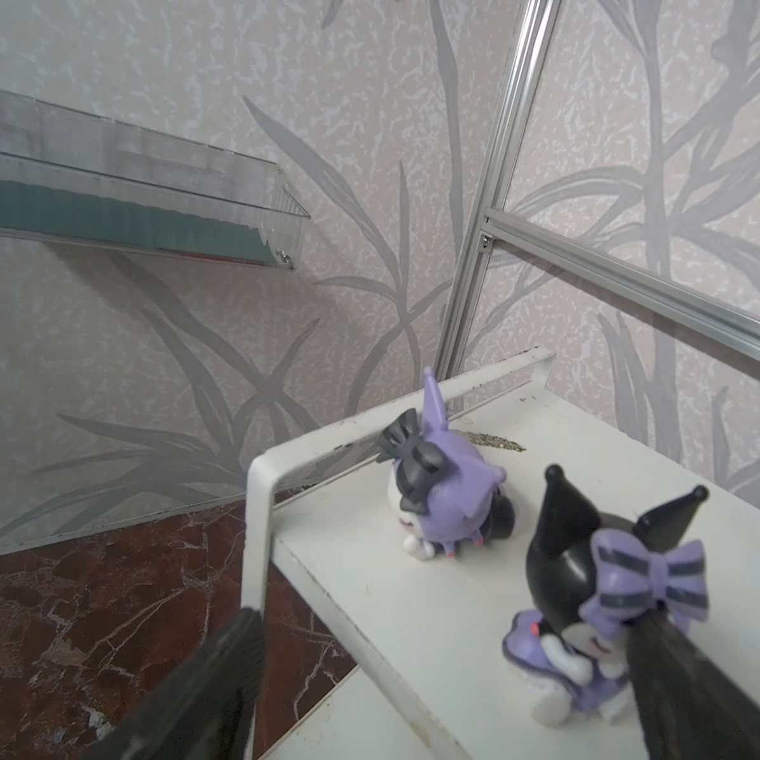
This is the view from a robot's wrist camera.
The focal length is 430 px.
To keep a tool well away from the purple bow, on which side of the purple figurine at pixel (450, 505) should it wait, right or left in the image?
left
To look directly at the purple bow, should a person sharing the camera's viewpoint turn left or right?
right
